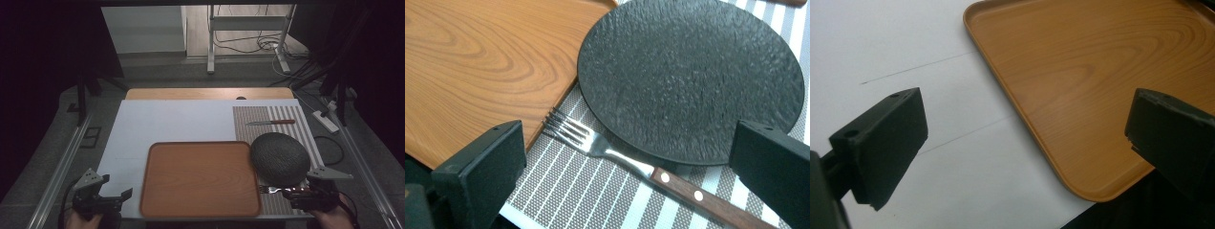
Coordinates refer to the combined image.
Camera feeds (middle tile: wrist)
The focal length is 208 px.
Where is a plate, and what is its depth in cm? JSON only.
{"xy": [691, 75], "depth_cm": 21.0}
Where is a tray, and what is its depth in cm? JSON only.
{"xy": [472, 61], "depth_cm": 24.4}
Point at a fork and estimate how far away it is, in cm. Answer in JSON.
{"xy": [634, 161], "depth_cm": 17.8}
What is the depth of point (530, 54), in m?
0.244
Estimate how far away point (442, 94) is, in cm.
22.3
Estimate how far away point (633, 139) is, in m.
0.170
